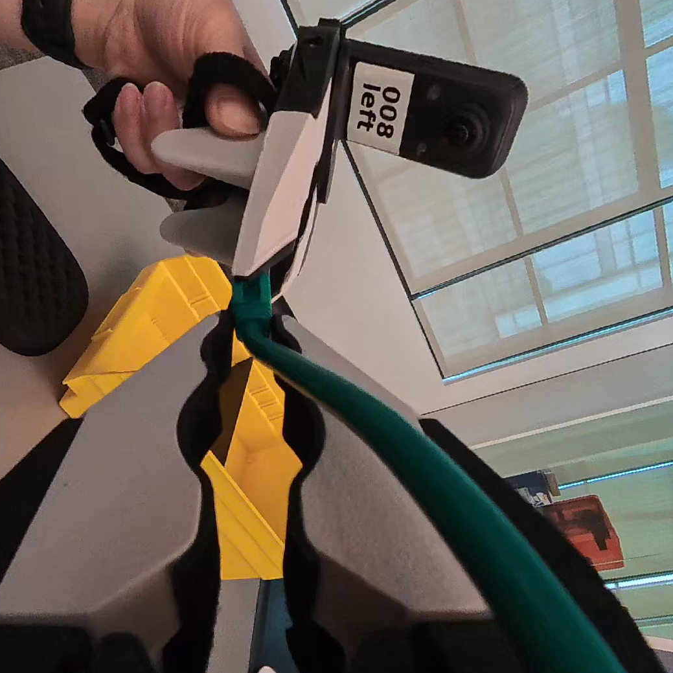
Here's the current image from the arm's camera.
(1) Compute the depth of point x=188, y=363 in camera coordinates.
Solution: 0.11 m
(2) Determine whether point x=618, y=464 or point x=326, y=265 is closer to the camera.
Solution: point x=326, y=265
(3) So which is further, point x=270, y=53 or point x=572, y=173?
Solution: point x=572, y=173
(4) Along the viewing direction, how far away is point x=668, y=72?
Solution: 2.82 m
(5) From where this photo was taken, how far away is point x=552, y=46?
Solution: 2.73 m
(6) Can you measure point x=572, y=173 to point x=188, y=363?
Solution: 3.32 m
